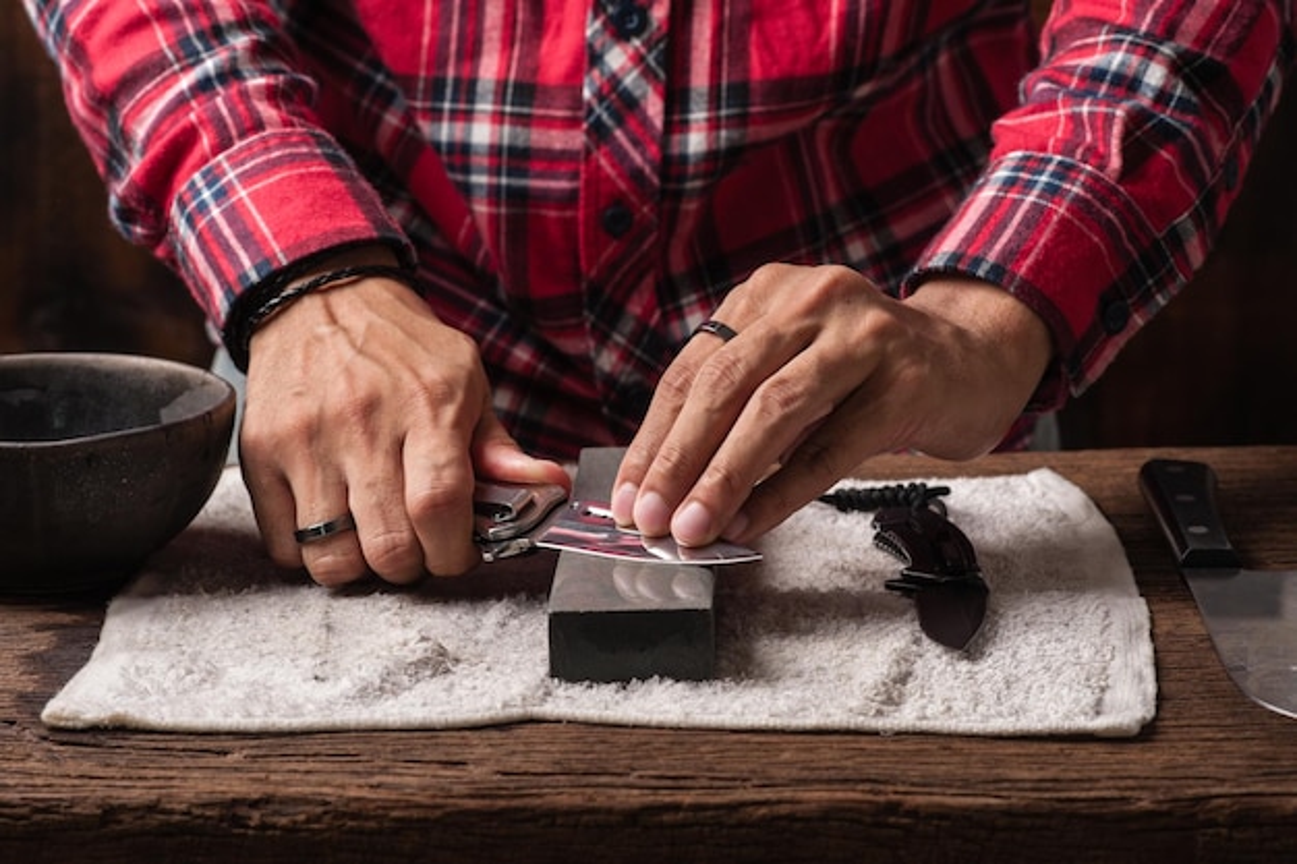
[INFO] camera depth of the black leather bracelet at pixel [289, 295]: 1.33 meters
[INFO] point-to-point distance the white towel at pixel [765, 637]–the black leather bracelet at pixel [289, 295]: 0.34 meters
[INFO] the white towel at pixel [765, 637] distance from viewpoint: 1.15 meters
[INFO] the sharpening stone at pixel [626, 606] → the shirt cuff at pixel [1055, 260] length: 0.35 meters
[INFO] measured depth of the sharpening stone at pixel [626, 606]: 1.11 meters
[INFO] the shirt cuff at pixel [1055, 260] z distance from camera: 1.32 meters
